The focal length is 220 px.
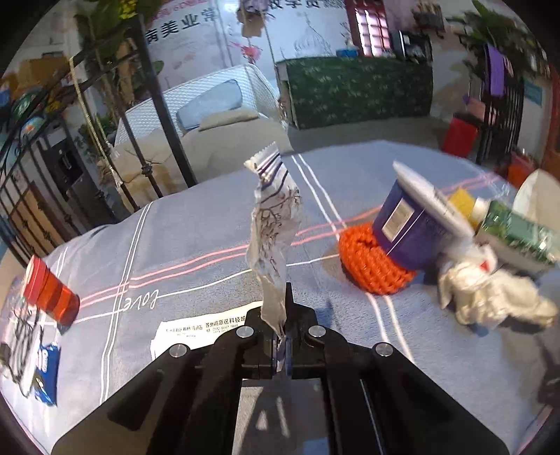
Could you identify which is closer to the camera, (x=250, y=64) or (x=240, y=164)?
(x=240, y=164)

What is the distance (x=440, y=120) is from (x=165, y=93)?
301.5 centimetres

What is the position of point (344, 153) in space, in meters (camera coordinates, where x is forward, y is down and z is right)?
(0.362, -0.151, 0.114)

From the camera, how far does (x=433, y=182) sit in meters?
0.261

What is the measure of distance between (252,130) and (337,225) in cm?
107.7

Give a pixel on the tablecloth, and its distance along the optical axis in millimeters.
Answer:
[196,224], 289 millimeters

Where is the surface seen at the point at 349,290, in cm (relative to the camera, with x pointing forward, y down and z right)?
(18.0, 4.8, 6.0)

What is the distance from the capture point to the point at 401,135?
5.259 ft

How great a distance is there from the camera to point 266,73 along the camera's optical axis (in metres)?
1.858

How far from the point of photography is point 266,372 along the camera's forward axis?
0.063 meters

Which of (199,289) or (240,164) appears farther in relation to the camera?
(240,164)

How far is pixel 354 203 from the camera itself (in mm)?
261

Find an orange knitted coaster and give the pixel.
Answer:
[370,259]

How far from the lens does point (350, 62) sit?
1548 mm

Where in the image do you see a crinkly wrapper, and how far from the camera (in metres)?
(275,224), 0.086 metres

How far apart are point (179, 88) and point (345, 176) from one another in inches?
64.69

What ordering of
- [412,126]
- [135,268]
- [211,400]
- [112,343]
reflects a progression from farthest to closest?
1. [412,126]
2. [135,268]
3. [112,343]
4. [211,400]

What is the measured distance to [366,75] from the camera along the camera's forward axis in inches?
64.84

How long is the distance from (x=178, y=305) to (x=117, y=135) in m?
1.727

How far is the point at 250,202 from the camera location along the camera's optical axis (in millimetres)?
308
